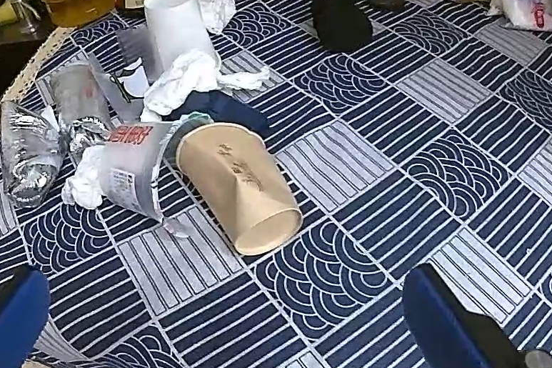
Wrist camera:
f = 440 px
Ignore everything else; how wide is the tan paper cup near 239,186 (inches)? ~2.3 in
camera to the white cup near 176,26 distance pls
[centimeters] ~41.2 cm
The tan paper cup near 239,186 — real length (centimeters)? ~10.2 cm
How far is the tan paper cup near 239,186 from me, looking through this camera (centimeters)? ~28.6 cm
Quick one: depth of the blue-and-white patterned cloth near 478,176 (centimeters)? ~31.8 cm
